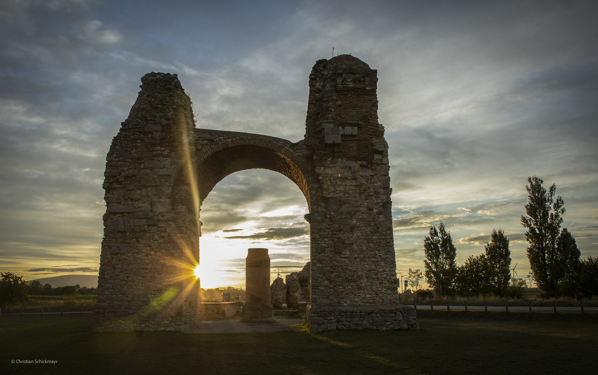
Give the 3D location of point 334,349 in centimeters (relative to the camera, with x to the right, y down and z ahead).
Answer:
(84, 389, 844)

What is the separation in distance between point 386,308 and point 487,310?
880cm

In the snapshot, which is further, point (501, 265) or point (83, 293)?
point (83, 293)

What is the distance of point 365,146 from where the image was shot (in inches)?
504

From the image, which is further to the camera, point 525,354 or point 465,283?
point 465,283

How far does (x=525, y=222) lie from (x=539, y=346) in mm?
24349

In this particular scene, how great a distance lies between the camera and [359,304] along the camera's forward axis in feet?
38.3

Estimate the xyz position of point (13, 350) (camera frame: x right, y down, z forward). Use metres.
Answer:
(-6.79, 3.88, 8.38)

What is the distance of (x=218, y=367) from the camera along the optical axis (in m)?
6.70

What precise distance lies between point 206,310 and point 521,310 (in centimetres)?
1481

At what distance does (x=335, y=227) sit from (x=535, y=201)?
25087 mm

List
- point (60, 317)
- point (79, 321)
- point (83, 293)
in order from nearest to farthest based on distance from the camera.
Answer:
point (79, 321)
point (60, 317)
point (83, 293)

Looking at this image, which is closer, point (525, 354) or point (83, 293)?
point (525, 354)

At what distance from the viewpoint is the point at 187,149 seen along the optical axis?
41.6ft

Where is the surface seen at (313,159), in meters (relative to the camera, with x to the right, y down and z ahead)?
(0.52, -1.01, 12.89)

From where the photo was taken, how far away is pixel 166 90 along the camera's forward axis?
1309 centimetres

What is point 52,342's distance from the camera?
9.58 meters

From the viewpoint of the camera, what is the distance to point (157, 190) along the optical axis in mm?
12195

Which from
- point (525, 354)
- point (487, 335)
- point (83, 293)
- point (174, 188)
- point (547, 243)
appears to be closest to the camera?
point (525, 354)

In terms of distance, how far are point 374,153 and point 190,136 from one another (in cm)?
677

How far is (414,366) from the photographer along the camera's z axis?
22.1 ft

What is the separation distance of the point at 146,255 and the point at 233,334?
391cm

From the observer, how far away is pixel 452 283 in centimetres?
3197
